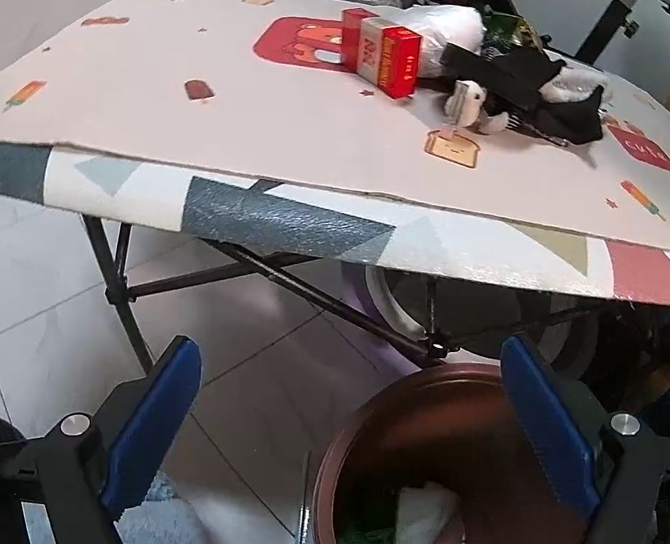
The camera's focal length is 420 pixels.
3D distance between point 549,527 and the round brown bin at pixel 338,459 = 249 mm
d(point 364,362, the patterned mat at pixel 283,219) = 549 mm
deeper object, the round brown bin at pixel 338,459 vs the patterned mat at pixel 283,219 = the round brown bin
